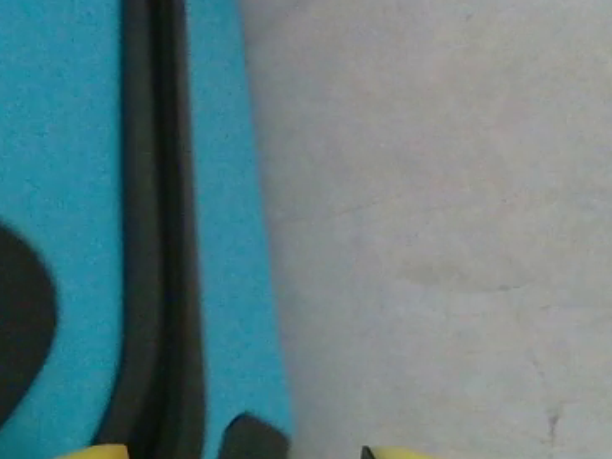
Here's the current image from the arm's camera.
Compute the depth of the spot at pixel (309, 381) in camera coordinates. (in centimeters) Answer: 27.6 cm
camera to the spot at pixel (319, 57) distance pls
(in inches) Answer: 13.9 in
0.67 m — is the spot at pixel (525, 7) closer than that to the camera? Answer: yes
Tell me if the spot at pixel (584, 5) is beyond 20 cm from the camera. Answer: yes
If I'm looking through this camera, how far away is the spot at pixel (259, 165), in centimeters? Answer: 33.8 cm
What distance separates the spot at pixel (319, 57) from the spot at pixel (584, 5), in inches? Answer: 5.0 in
